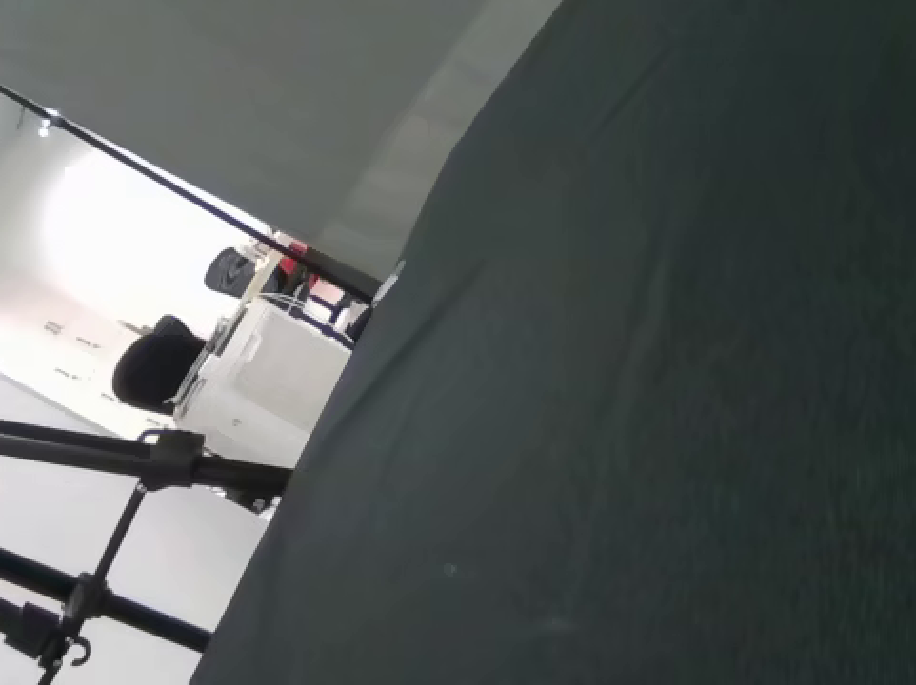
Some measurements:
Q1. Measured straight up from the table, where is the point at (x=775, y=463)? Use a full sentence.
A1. The point at (x=775, y=463) is 0.0 cm above the table.

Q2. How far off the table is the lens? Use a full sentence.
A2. The camera is 10.0 cm above the table.

